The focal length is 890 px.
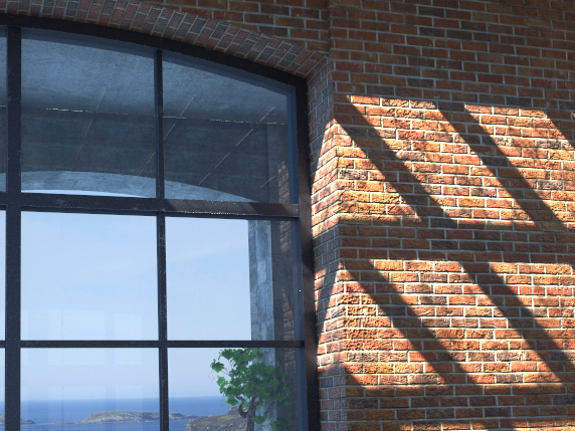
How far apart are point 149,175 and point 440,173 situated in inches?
68.6

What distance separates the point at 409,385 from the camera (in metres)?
5.10

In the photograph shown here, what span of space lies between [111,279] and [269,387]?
115cm

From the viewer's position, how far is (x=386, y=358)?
16.7 ft

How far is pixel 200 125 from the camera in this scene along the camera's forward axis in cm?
553

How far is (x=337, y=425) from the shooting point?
16.5 feet

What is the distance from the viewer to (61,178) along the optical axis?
5.15m

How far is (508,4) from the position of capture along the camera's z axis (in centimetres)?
591

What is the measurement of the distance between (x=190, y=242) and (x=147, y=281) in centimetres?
36

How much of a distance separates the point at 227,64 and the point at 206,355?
1.79 metres

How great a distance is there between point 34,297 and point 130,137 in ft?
3.72

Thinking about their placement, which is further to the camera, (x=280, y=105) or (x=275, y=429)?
(x=280, y=105)

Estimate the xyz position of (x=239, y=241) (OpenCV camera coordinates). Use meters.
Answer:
(-0.29, 0.16, 5.45)

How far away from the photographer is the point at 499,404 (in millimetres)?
5267

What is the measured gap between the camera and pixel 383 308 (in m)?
5.15

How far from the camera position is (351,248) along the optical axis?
5160 mm

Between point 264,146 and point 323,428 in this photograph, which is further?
point 264,146

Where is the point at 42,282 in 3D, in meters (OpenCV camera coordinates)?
(-1.39, 0.38, 4.98)

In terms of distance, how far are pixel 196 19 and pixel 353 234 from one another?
5.02ft

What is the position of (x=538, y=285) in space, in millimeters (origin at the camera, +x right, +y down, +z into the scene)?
(1512, 433, 5535)
